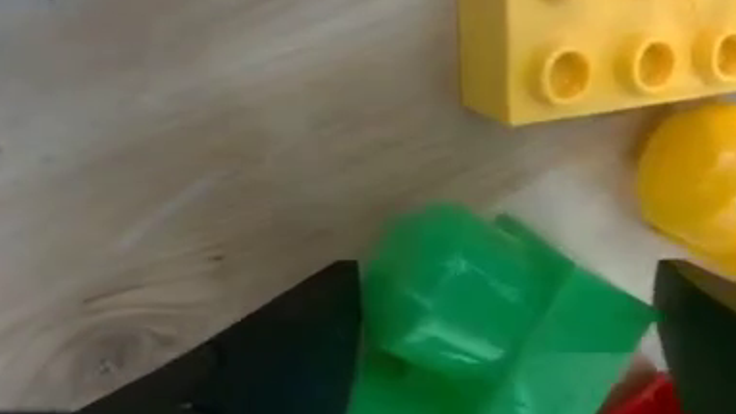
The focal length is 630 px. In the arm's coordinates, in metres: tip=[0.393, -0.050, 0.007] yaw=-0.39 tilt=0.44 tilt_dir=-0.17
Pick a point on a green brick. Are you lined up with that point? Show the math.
Green brick: at (476, 349)
Where the gripper would land: (518, 289)
Error right in the picture ≈ -0.014 m
Error up in the picture ≈ -0.002 m
Picture right, in the arm's axes = (cos(yaw), sin(yaw)) = (cos(-0.39), sin(-0.39)) = (0.925, -0.380)
Picture up, in the arm's axes = (-sin(yaw), cos(yaw)) = (0.380, 0.925)
Move = error right · picture right + error up · picture up = -0.014 · (0.925, -0.380) + (-0.002) · (0.380, 0.925) = (-0.014, 0.003) m
New position = tip + move = (0.393, -0.050) + (-0.014, 0.003) = (0.379, -0.047) m
Length of the move = √((-0.014)² + 0.003²) = 0.014 m
Lined up (within 0.02 m)? 0.014 < 0.02, so yes
